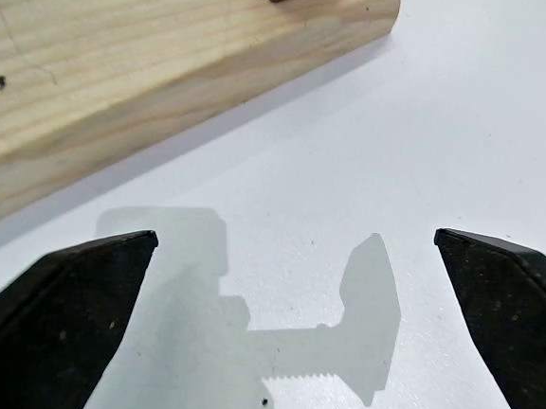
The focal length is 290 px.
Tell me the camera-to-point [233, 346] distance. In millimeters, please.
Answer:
113 mm
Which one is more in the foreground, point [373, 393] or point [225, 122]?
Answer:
point [373, 393]
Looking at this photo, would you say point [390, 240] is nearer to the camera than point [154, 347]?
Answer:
nope
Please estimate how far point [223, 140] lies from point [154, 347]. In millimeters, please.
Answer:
100 mm
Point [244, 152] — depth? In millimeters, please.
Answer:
150 mm
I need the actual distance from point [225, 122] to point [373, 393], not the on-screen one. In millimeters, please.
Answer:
142 mm
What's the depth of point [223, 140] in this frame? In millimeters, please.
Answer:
152 mm
